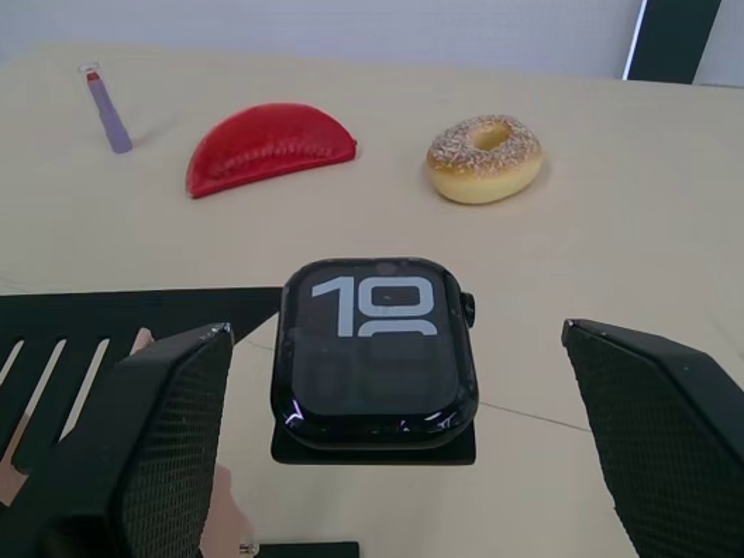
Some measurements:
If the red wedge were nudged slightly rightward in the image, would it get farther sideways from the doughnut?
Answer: no
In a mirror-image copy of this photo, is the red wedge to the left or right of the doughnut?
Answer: right
